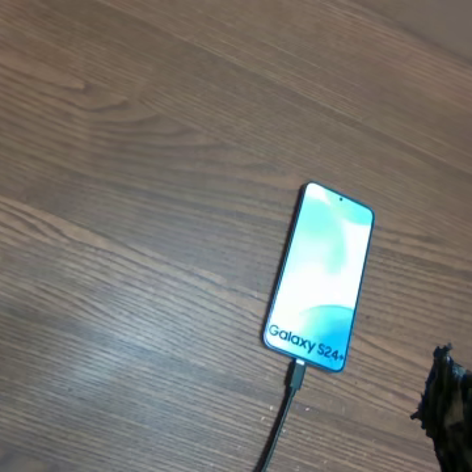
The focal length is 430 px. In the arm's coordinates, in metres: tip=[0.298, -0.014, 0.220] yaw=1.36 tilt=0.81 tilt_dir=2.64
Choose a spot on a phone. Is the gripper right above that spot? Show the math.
Phone: at (308, 325)
Going straight down, the gripper lands at: (99, 378)
Offset right in the image ≈ 0.166 m
Offset up in the image ≈ 0.043 m
Image right, in the arm's axes = (cos(yaw), sin(yaw)) = (cos(1.36), sin(1.36)) = (0.209, 0.978)
Image up, in the arm's axes = (-sin(yaw), cos(yaw)) = (-0.978, 0.209)
Move = offset right * image right + offset up * image up = 0.166 * (0.209, 0.978) + 0.043 * (-0.978, 0.209) = (-0.007, 0.171) m
Target = tip + move = (0.298, -0.014) + (-0.007, 0.171) = (0.291, 0.157) m
Length of the move = sqrt((-0.007)^2 + 0.171^2) = 0.171 m
Lined up (within 0.02 m)? 0.171 >= 0.02, so no
